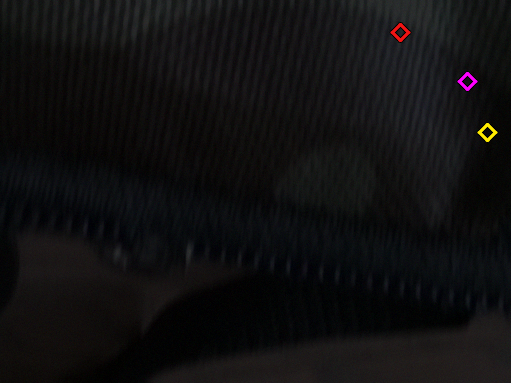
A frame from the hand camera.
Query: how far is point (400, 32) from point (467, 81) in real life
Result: 0.008 metres
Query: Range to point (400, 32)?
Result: 0.073 metres
